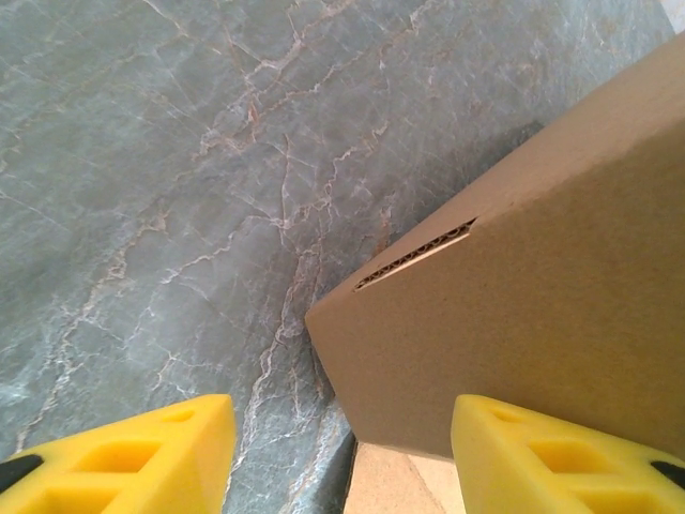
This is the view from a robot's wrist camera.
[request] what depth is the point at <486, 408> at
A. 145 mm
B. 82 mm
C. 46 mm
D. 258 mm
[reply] B.
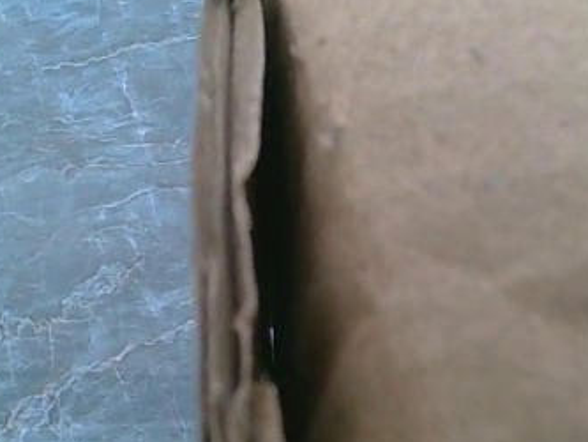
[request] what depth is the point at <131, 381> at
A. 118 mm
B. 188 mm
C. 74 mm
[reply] B.
